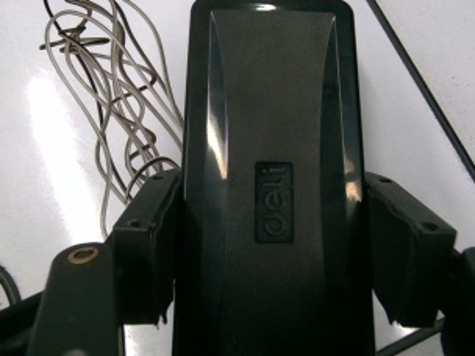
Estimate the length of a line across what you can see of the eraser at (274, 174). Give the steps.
Real size ≈ 4.2 cm
Edge pixels: (185, 174), (363, 174)
Size in the image = 363 - 185 = 178 px
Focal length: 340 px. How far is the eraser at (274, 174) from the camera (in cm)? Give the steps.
Depth = focal length × real size / size in the image = 340 × 4.2 / 178 = 8.0 cm
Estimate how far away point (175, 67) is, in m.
0.13
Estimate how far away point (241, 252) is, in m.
0.07
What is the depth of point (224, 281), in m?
0.07
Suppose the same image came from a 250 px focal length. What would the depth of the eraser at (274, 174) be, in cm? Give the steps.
Depth = focal length × real size / size in the image = 250 × 4.2 / 178 = 5.9 cm
